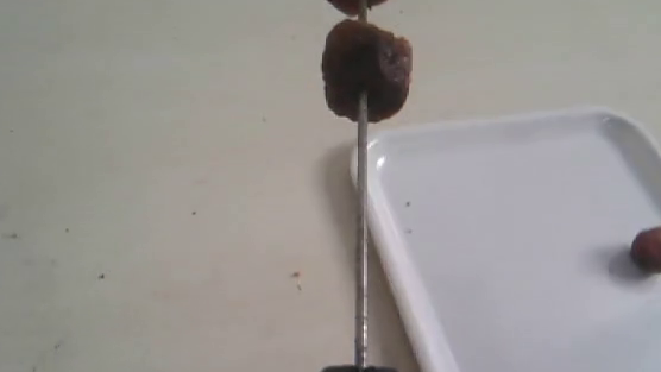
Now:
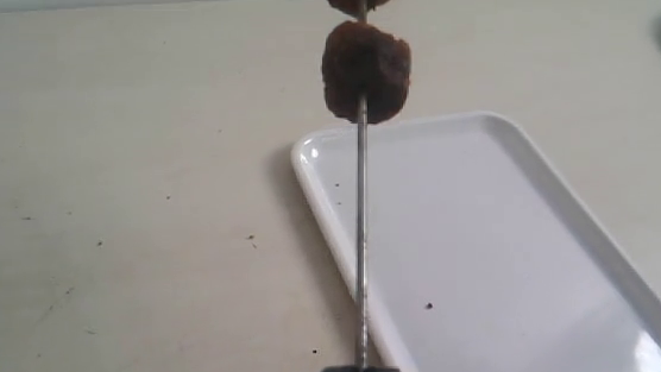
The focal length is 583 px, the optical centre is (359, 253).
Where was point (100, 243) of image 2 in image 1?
[103, 274]
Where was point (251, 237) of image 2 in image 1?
[296, 274]
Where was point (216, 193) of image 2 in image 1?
[254, 208]
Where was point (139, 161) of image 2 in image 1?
[160, 156]
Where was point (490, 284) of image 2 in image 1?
[598, 362]
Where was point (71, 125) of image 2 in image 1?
[79, 101]
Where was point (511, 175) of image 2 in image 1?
[631, 199]
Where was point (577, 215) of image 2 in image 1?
out of view
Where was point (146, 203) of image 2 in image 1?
[165, 219]
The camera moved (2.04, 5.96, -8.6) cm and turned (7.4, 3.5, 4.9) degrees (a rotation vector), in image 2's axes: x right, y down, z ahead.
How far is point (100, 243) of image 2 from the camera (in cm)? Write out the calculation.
Same point in image 1: (103, 274)
Lens distortion: small
Corrected for the turn = (103, 274) rotated by (-7.4, -3.5, -4.9) degrees = (61, 376)
Parallax in y = 376 - 243 = 133 px
Pixels from centre = 376 - 253 = 123 px
Depth = (focal length × move down - pixels from centre × move ahead) / parallax = (583 × 5.96 - 123 × (-8.6)) / 133 = (3474.68 - (-1057.8)) / 133 = 4532.48 / 133 = 34.1 cm
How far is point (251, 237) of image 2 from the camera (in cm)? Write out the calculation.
Same point in image 1: (296, 274)
Lens distortion: small
Corrected for the turn = (296, 274) rotated by (-7.4, -3.5, -4.9) degrees = (264, 358)
Parallax in y = 358 - 237 = 121 px
Pixels from centre = 358 - 253 = 105 px
Depth = (focal length × move down - pixels from centre × move ahead) / parallax = (583 × 5.96 - 105 × (-8.6)) / 121 = (3474.68 - (-903)) / 121 = 4377.68 / 121 = 36.2 cm
